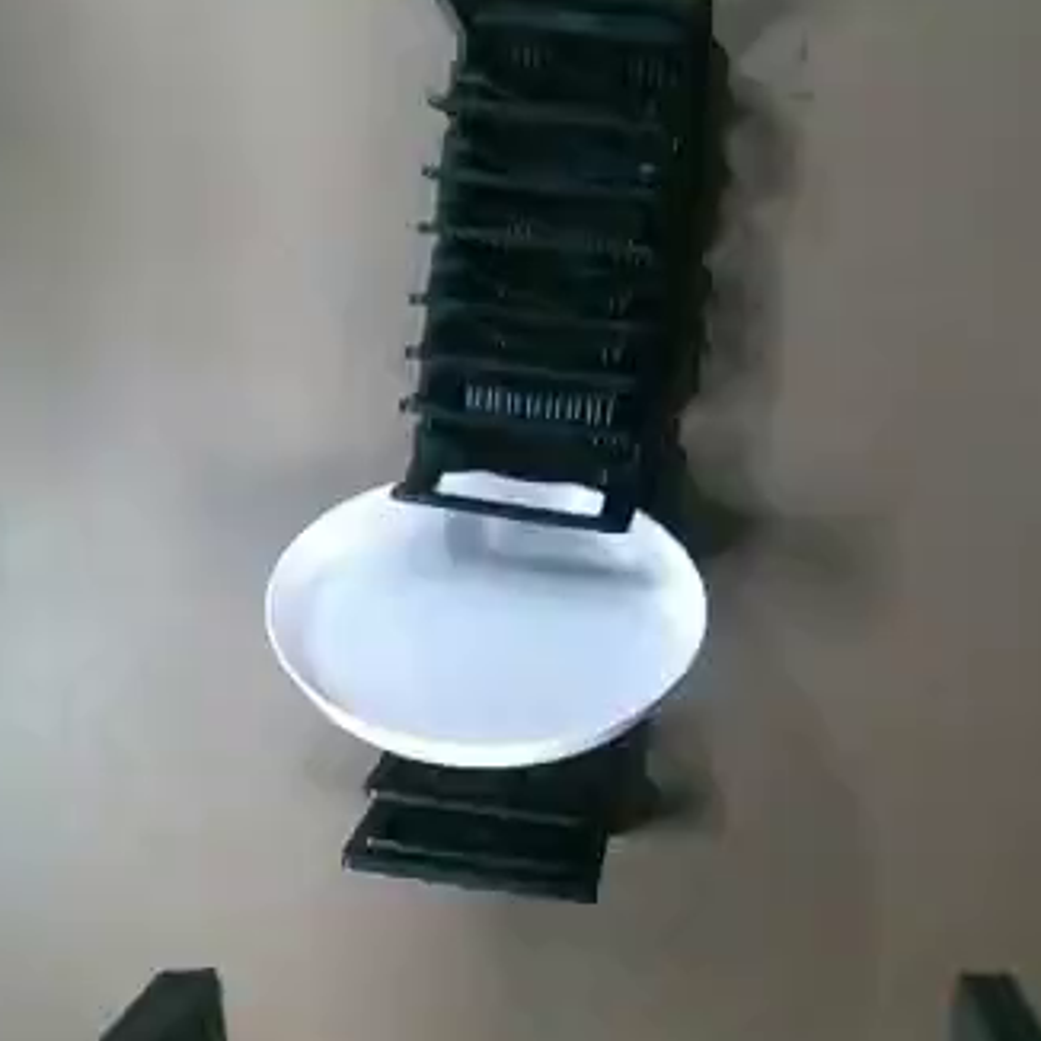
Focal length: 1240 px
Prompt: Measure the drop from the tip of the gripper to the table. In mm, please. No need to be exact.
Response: around 465 mm

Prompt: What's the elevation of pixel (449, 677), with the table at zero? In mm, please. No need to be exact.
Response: around 119 mm

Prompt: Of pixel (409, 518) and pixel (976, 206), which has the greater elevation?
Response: pixel (409, 518)

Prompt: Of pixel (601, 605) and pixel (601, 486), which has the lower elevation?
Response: pixel (601, 486)

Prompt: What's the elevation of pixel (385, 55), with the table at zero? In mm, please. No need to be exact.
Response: around 0 mm

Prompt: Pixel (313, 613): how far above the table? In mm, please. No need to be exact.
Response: around 103 mm

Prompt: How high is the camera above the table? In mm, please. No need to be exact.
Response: around 608 mm

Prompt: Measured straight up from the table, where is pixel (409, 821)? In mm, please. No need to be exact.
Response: around 67 mm

